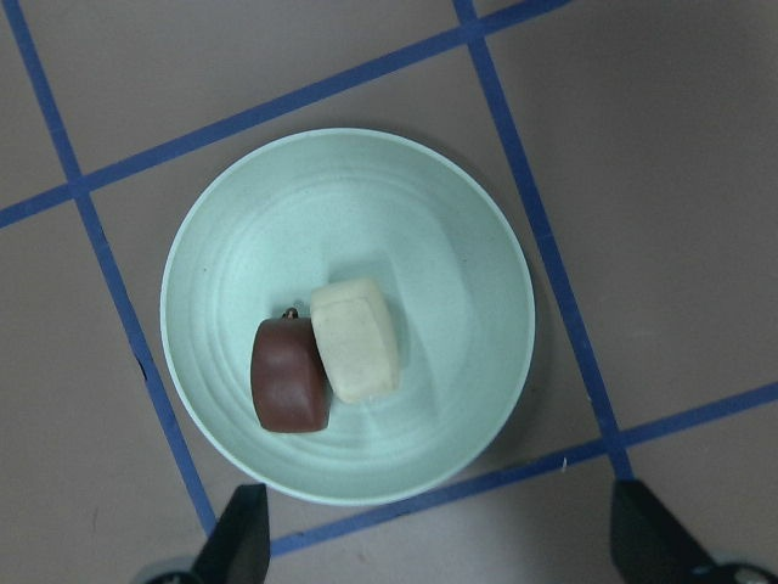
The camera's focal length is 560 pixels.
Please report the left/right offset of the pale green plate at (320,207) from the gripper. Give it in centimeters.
left 5.3cm
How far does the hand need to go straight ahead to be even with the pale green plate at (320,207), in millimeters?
164mm
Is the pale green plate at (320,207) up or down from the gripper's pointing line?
up
